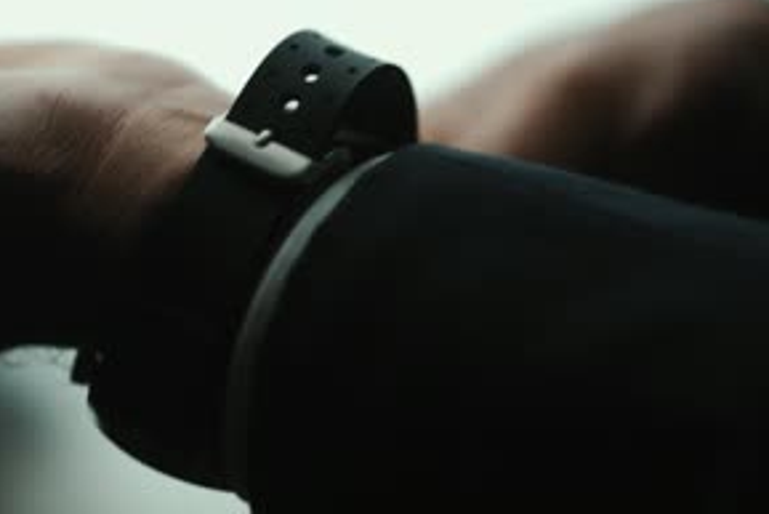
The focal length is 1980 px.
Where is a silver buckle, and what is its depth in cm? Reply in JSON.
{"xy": [256, 150], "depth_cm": 39.2}
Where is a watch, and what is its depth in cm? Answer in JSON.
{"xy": [235, 246], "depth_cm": 38.1}
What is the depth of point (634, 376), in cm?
33.8
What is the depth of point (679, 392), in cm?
33.5
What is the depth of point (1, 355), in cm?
44.2
